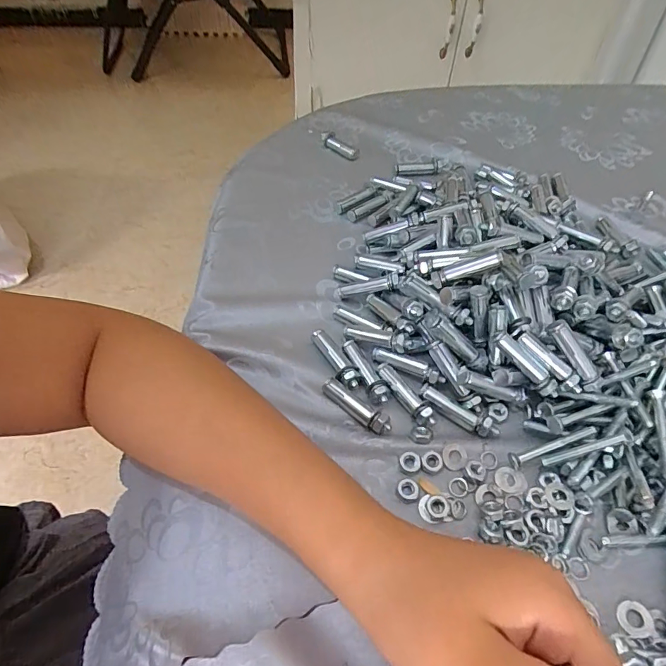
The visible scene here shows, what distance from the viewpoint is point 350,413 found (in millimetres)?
299

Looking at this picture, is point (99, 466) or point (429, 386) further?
point (99, 466)

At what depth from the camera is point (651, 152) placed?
0.517 metres

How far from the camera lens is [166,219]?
1510mm

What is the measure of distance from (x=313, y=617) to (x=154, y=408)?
0.453ft

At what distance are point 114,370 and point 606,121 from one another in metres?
0.637

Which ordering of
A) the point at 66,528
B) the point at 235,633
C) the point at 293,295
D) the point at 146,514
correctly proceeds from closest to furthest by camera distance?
the point at 235,633 < the point at 146,514 < the point at 293,295 < the point at 66,528

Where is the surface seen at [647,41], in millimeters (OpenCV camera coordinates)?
(746, -693, 1044)

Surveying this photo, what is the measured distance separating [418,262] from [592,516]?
203 millimetres

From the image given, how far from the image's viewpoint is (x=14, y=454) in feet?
3.416

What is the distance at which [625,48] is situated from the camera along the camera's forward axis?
1039 mm

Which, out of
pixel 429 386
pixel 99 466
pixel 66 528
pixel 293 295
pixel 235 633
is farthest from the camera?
pixel 99 466

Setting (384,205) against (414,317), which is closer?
(414,317)

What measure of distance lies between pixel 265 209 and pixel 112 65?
243.6 centimetres

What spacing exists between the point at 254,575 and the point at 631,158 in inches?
22.87

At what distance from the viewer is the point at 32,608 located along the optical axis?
13.84 inches

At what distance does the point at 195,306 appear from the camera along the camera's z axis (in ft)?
1.179

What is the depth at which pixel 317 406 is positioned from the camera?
0.305 m

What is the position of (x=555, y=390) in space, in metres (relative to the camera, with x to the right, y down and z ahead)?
(0.147, 0.038, 0.290)

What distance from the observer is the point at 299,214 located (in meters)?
0.438

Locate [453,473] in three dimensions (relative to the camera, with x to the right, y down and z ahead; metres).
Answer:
(0.076, 0.088, 0.277)

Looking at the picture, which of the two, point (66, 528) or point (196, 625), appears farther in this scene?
point (66, 528)

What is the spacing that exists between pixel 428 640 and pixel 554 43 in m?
1.469
